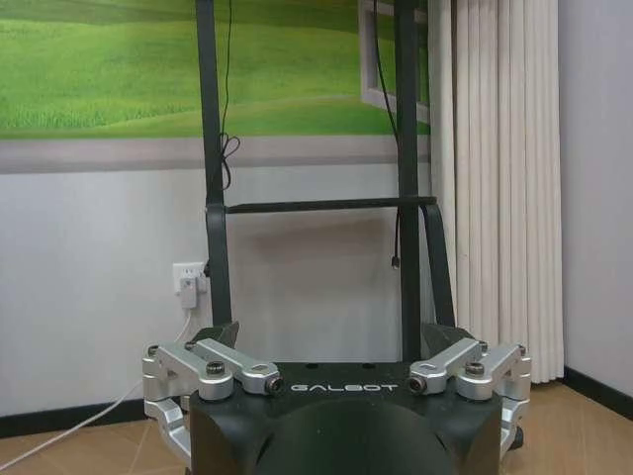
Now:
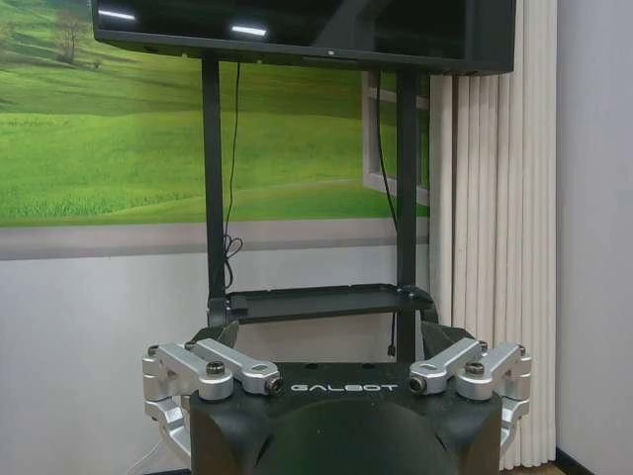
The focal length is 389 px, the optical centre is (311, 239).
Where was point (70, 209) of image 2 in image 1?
[62, 121]
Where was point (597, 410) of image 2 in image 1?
[606, 317]
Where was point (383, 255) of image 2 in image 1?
[384, 173]
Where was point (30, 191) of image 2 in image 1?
[20, 102]
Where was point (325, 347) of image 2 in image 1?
[328, 268]
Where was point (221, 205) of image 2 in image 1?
[217, 110]
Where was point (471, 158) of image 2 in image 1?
[471, 64]
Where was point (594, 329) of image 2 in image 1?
[602, 235]
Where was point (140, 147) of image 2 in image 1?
[133, 58]
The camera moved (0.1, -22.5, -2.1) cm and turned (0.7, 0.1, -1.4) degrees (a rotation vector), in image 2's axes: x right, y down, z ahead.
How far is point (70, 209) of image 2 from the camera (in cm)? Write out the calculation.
Same point in image 1: (62, 121)
Lens distortion: small
Without the rotation = (62, 121) rotated by (-0.7, -0.1, 1.4) degrees = (65, 120)
Disparity in y = 120 − 209 = -89 px
Pixels from centre = 120 − 239 = -119 px
Depth = (focal length × move down − pixels from centre × move ahead) ÷ disparity = (389 × (-22.5) − (-119) × (-2.1)) ÷ (-89) = (-8752.5 − 249.9) ÷ (-89) = -9002.4 ÷ (-89) = 101.2 cm
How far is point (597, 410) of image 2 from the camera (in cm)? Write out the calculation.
Same point in image 1: (606, 317)
Lens distortion: small
Without the rotation = (606, 317) rotated by (-0.7, -0.1, 1.4) degrees = (604, 329)
Disparity in y = 329 − 410 = -81 px
Pixels from centre = 329 − 239 = 90 px
Depth = (focal length × move down − pixels from centre × move ahead) ÷ disparity = (389 × (-22.5) − 90 × (-2.1)) ÷ (-81) = (-8752.5 − (-189)) ÷ (-81) = -8563.5 ÷ (-81) = 105.7 cm
